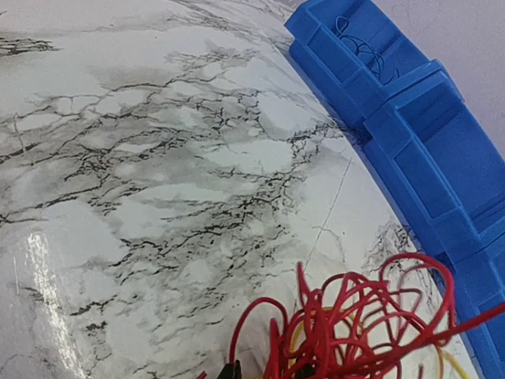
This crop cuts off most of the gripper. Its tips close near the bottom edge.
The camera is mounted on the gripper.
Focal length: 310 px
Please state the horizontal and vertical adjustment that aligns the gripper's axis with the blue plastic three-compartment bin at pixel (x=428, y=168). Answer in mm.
right by 137 millimetres and up by 26 millimetres
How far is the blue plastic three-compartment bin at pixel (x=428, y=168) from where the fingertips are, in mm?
219 millimetres
